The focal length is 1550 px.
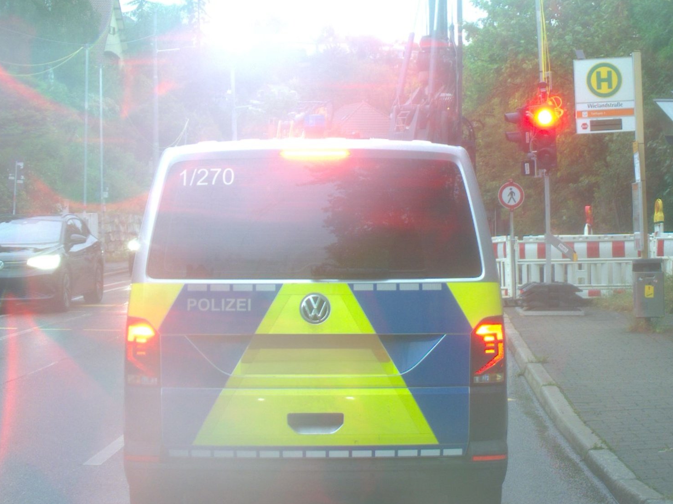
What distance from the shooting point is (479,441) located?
6923 millimetres

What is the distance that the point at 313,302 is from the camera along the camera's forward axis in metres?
6.97

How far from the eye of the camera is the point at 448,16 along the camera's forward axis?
5811 centimetres

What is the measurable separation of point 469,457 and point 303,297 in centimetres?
103

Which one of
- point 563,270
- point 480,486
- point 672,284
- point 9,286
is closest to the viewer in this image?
point 480,486

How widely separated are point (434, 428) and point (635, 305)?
16.4 meters

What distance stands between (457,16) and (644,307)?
1435 inches

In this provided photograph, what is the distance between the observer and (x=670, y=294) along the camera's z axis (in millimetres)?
18805

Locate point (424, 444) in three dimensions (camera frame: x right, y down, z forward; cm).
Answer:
(40, 86, 699)

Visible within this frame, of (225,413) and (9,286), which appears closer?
(225,413)

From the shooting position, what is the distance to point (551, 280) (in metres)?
24.4

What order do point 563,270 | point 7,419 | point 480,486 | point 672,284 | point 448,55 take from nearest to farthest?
1. point 480,486
2. point 7,419
3. point 672,284
4. point 563,270
5. point 448,55

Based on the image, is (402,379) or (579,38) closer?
(402,379)

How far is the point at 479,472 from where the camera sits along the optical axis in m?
7.00

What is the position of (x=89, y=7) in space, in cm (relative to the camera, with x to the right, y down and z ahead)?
(-996, -980, 6270)

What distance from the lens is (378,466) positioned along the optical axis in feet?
23.0

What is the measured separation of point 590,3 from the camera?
107 feet

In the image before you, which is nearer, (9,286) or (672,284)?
(672,284)

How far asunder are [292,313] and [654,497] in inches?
99.3

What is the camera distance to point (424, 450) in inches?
275

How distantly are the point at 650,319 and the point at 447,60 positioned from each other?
128ft

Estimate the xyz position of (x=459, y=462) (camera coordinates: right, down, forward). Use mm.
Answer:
(552, 947, 7019)

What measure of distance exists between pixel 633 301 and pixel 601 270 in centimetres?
111
